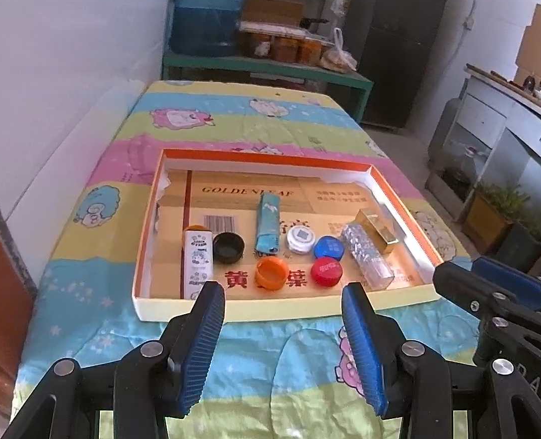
### From the camera's point of view, is the spot at column 154, row 217 or the spot at column 374, row 148 farther away?
the spot at column 374, row 148

### Give me the depth of the spot at column 451, row 282.
about 13.9 cm

### What's the distance between the spot at column 518, row 306 and the spot at column 451, row 282?
about 4.6 cm

### How far away does the spot at column 364, row 177 sit from the point where this was shot?
about 44.9 cm

### Camera-to-spot at column 518, row 306 range?
about 9.5 cm

### Is the spot at column 63, row 286 farther from the camera than the spot at column 217, row 187, or is it the other way around?
the spot at column 217, row 187

